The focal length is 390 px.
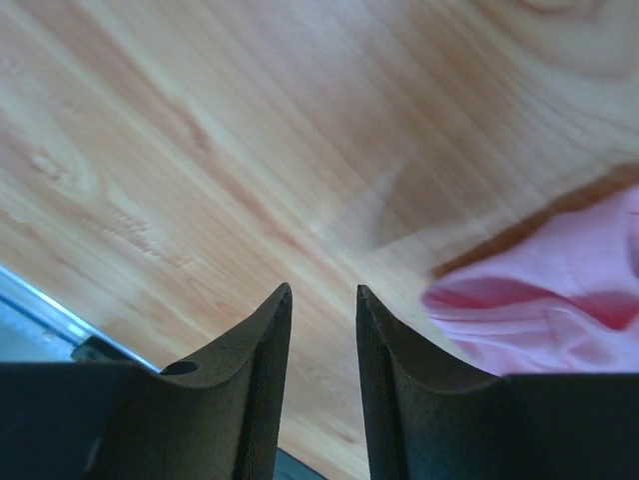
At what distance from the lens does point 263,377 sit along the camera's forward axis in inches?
3.16

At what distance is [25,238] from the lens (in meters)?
0.26

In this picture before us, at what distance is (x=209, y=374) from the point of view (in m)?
0.07

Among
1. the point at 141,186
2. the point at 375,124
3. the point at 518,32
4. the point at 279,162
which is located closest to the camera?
the point at 518,32

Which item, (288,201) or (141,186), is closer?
(288,201)

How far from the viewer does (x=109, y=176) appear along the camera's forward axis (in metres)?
0.18

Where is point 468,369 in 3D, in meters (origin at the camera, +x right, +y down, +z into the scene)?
(0.029, 0.026, 0.078)

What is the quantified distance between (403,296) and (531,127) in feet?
0.29

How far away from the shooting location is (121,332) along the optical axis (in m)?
0.32

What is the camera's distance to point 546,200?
0.12 meters

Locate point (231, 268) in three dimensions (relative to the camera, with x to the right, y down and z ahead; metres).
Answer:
(-0.049, 0.013, 0.201)

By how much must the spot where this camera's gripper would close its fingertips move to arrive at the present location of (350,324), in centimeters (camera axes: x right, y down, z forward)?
(1.4, 2.2, 5.3)

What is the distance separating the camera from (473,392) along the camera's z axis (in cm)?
4.0

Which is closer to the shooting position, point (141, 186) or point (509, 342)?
point (509, 342)

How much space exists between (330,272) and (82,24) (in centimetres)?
13.1

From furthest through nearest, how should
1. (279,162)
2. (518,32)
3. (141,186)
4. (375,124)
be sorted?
(141,186)
(279,162)
(375,124)
(518,32)

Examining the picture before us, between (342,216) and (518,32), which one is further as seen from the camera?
(342,216)

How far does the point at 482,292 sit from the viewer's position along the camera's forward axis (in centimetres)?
15.0

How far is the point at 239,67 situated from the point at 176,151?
0.05 metres

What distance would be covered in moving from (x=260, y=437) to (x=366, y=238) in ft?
0.30

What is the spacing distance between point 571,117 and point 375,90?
0.05 meters

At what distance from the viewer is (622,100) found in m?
0.10

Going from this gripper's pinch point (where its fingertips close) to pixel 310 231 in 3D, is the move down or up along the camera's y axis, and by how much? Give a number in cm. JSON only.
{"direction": "up", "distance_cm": 2.5}

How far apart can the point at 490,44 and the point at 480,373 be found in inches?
3.10

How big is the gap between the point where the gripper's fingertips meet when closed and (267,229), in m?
0.04

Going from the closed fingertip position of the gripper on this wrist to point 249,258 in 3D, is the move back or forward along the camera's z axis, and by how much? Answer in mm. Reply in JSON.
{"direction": "forward", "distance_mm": 42}

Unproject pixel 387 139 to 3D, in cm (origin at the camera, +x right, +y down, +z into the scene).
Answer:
(2.0, -3.3, 12.4)
